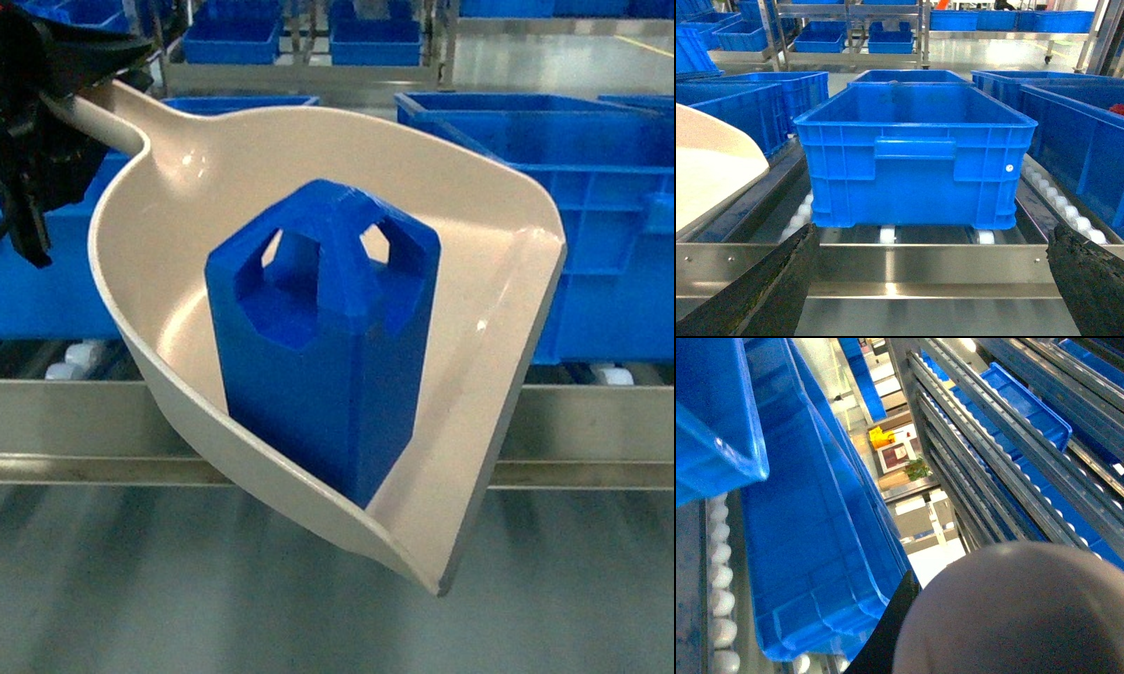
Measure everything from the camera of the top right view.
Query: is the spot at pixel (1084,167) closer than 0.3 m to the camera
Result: No.
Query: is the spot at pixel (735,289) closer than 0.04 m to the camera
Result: No.
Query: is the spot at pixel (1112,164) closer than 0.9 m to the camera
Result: Yes.
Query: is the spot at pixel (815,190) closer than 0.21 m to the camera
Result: No.
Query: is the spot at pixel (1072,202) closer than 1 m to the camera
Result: Yes.
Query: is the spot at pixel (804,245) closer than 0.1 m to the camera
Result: Yes.
